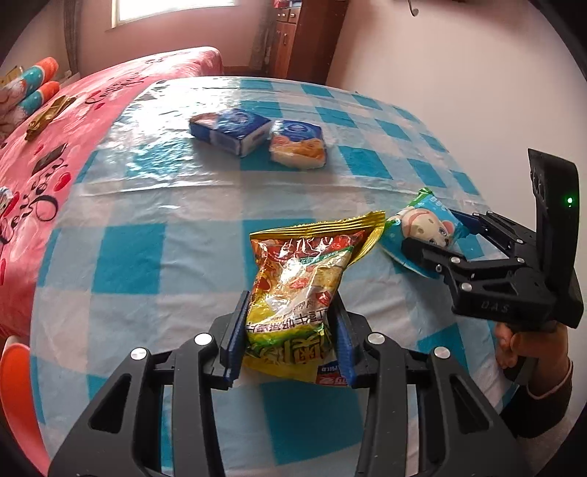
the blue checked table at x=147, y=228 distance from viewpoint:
14.3 centimeters
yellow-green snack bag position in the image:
x=301, y=290
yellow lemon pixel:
Not found
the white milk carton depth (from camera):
White milk carton not found
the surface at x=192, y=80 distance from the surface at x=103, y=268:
37.4 centimeters
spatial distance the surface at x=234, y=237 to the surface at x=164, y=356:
9.8 centimeters
